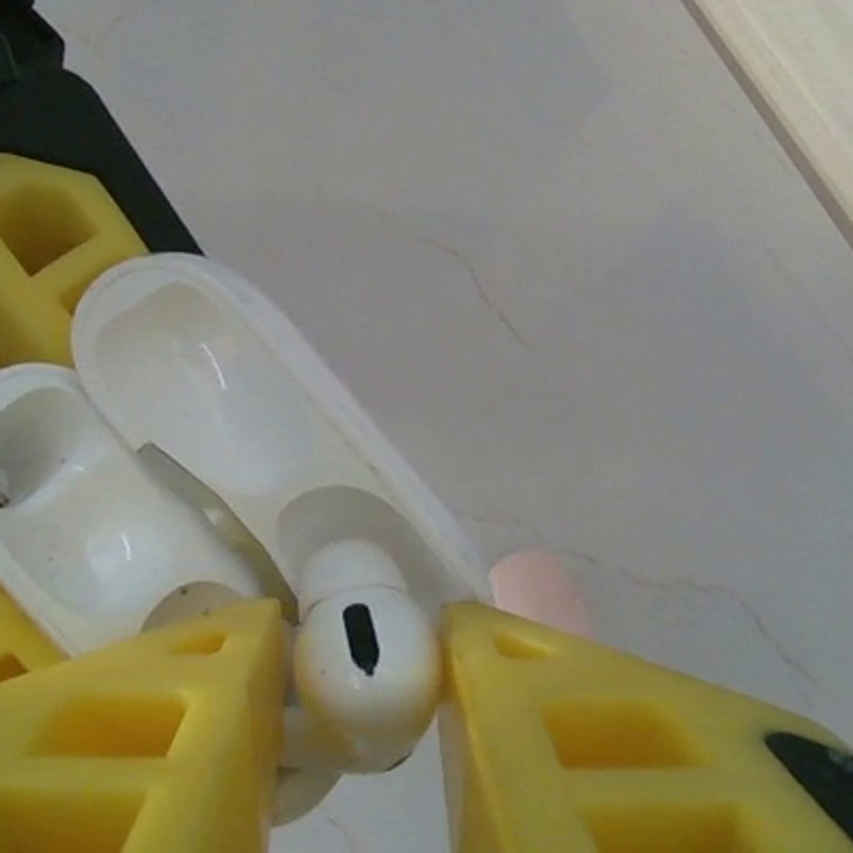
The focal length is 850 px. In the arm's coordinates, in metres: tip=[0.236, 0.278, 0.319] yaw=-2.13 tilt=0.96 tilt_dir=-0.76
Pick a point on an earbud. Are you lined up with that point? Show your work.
Earbud: pixel (367, 660)
Going straight down, the gripper lands at: (358, 639)
Error right in the picture ≈ -0.004 m
Error up in the picture ≈ -0.004 m
Picture right, in the arm's axes = (cos(yaw), sin(yaw)) = (cos(-2.13), sin(-2.13)) = (-0.531, -0.848)
Picture up, in the arm's axes = (-sin(yaw), cos(yaw)) = (0.848, -0.531)
Move = error right · picture right + error up · picture up = -0.004 · (-0.531, -0.848) + (-0.004) · (0.848, -0.531) = (-0.001, 0.006) m
Target = tip + move = (0.236, 0.278) + (-0.001, 0.006) = (0.235, 0.284) m
Length of the move = √((-0.001)² + 0.006²) = 0.006 m
Lined up (within 0.02 m)? 0.006 < 0.02, so yes
